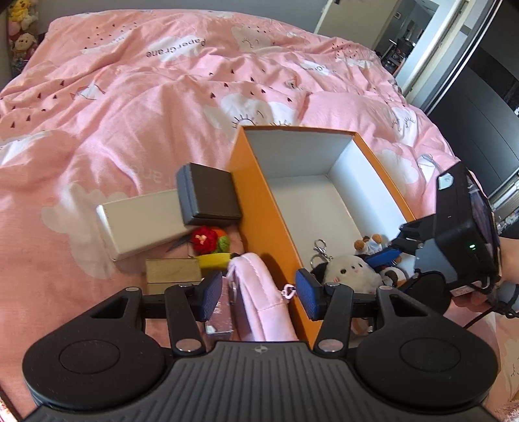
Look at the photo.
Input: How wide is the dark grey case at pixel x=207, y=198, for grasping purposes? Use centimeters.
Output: Approx. 7.8 centimeters.
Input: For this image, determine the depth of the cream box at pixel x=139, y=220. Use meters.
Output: Approx. 0.242 meters.
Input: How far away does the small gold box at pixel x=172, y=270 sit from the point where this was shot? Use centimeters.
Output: Approx. 23.1 centimeters.
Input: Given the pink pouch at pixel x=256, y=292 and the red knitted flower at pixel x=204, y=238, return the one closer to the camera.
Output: The pink pouch.
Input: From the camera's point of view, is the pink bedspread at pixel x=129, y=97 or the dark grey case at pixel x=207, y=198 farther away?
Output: The pink bedspread.
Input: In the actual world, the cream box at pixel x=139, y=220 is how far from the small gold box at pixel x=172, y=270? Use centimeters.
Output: Approx. 6.7 centimeters.
